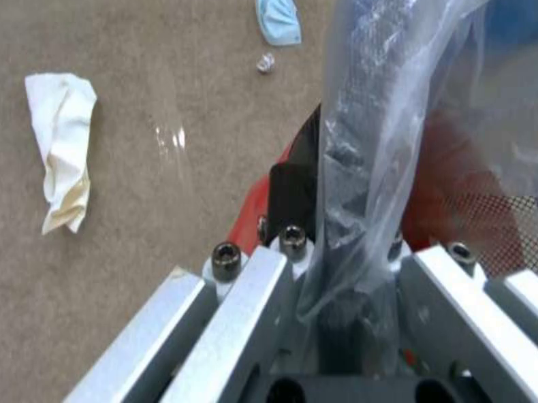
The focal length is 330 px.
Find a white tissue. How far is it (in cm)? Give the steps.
Location: (60, 97)
Edge pixels: (58, 73), (76, 229)
Size in the image = √((76 − 58)² + (229 − 73)²) = 157 px
Physical size ≈ 20.9 cm
Depth = focal length × physical size ÷ size in the image = 330 × 20.9 ÷ 157 = 43.9 cm
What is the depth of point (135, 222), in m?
0.461
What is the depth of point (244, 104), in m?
0.572
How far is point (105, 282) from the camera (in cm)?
42.3
